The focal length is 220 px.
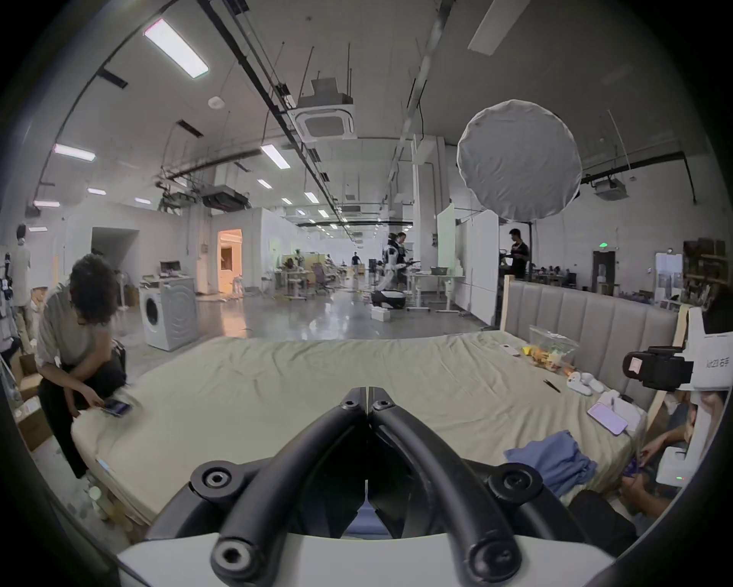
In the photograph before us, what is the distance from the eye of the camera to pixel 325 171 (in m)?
7.32

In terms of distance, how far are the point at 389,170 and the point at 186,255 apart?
7640 mm

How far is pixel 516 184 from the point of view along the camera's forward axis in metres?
1.06

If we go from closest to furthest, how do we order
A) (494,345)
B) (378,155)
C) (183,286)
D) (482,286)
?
(494,345)
(183,286)
(482,286)
(378,155)

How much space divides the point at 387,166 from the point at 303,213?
11.518 ft

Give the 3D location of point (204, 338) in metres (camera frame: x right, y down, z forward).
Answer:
(-2.224, 0.605, 2.412)

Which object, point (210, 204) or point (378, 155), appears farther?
point (378, 155)

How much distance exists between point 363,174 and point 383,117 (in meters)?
2.96

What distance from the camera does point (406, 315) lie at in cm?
388.1

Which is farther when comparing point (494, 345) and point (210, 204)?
point (210, 204)

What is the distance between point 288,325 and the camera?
10.672ft

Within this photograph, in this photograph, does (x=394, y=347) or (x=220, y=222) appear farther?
(x=220, y=222)

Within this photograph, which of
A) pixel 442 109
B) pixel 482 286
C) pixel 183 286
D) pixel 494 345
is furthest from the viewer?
pixel 442 109

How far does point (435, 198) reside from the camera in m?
5.81

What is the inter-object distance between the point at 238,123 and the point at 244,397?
6802 mm

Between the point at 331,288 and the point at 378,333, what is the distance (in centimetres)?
421.9

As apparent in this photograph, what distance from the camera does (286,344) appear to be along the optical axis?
1151 mm

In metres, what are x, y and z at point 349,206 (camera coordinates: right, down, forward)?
(-0.647, -3.200, 7.535)

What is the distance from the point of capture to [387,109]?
14.044ft

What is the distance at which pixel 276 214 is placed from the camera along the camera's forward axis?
274.99 inches

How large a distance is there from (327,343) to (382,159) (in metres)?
7.50

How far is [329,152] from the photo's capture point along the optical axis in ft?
20.94

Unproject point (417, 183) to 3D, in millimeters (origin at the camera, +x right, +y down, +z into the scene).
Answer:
(1503, -3299, 5811)
